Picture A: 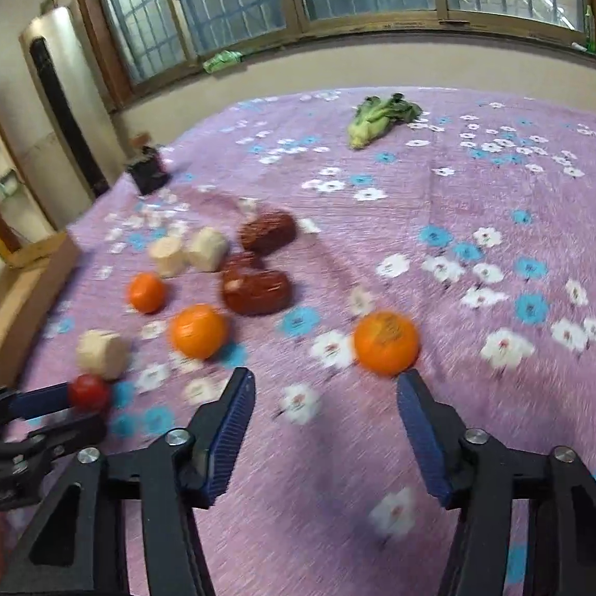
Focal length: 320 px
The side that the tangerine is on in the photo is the left.
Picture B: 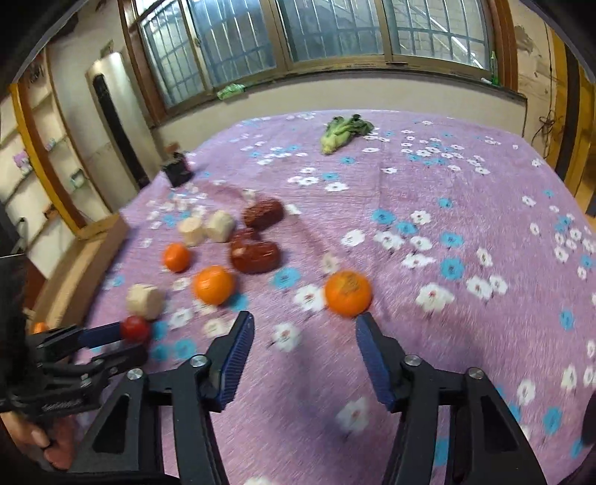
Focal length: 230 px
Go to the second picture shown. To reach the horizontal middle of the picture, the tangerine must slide right.
